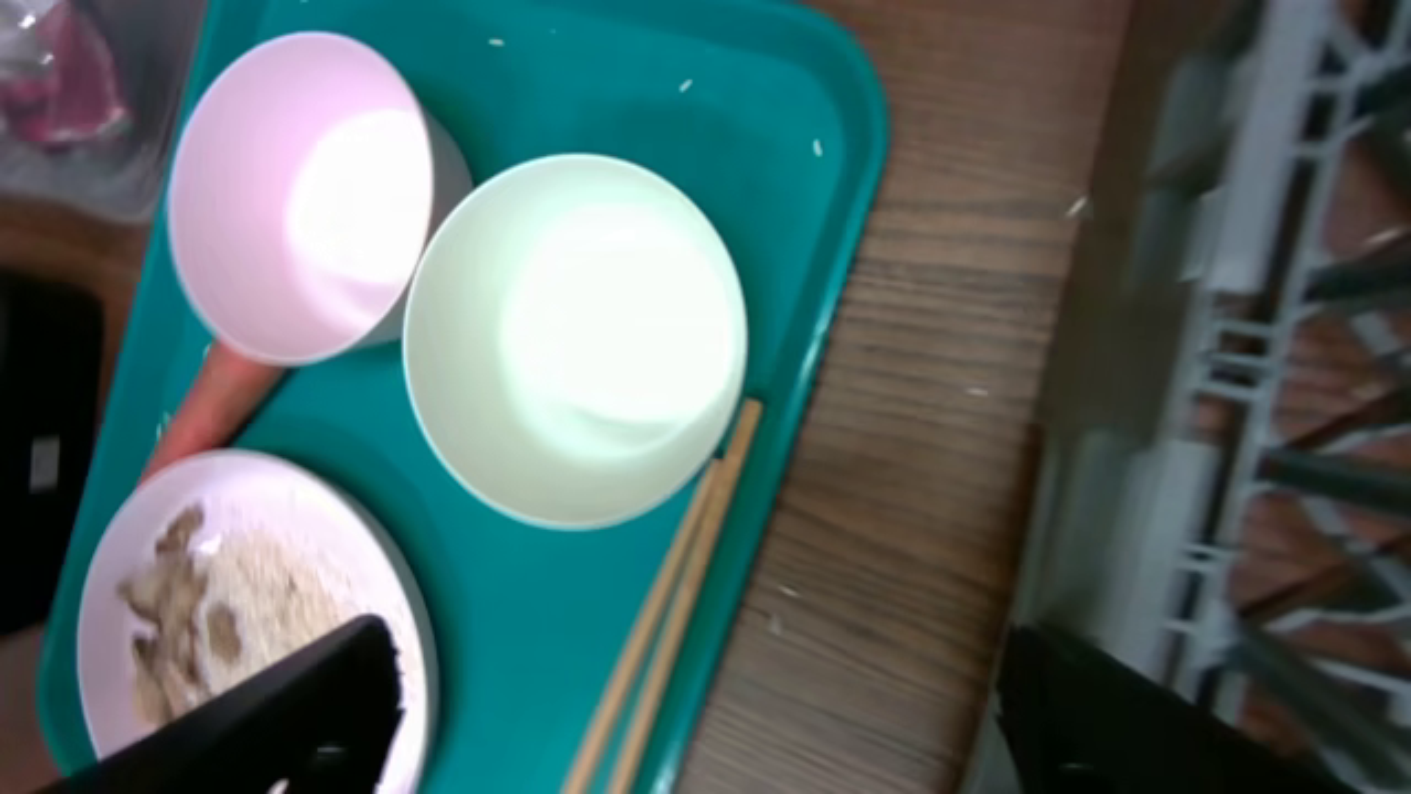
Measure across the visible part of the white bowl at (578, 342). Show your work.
Physical size ≈ 12.1 cm
Edges: (575, 155), (575, 528)
Apparent size = 528 − 155 = 373 px
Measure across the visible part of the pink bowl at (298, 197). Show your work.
Physical size ≈ 12.1 cm
Edges: (216, 336), (385, 59)
Apparent size = √((385 − 216)² + (336 − 59)²) = 324 px
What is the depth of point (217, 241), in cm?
28.4
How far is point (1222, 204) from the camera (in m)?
0.14
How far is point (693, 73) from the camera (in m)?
0.27
